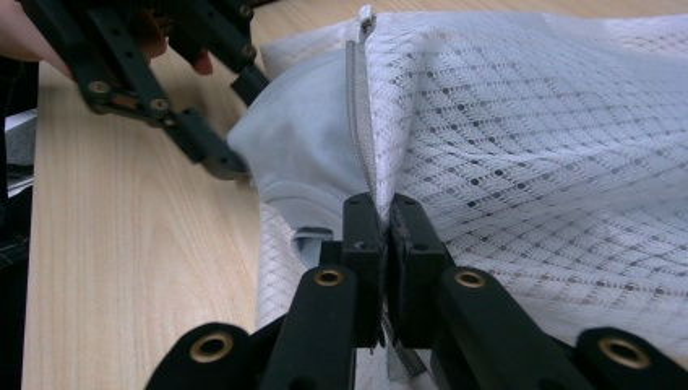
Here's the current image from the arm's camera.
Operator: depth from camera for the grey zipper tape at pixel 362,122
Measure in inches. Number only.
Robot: 4.6
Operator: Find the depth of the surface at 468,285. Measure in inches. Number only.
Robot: 2.6
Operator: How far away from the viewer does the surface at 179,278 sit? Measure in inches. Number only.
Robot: 6.9
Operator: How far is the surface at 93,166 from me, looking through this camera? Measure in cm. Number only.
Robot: 22.9
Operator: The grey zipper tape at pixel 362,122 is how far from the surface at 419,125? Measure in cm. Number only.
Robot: 2.2
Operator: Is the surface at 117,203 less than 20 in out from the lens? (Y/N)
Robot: Y
